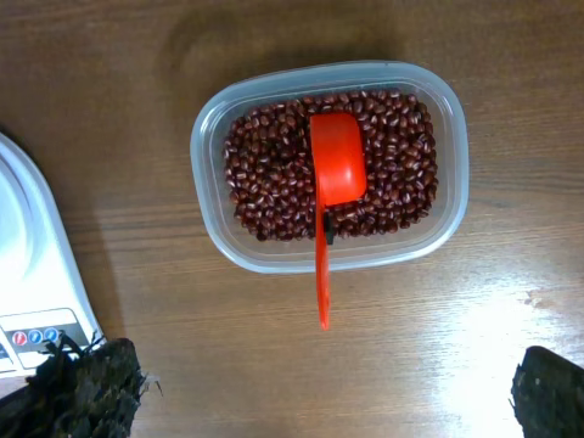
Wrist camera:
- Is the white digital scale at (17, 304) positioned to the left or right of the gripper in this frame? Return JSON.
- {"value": "left"}
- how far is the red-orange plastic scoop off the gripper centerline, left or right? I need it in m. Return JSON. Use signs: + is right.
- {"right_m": 0.002}
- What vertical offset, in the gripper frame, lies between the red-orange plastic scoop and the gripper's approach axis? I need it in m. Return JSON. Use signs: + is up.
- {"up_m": 0.011}
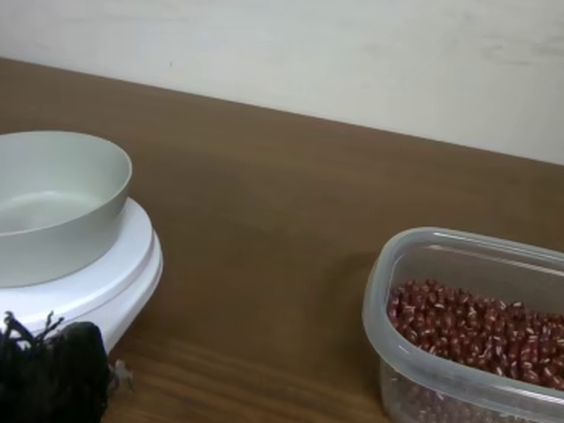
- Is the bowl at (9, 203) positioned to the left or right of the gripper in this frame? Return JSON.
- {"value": "left"}
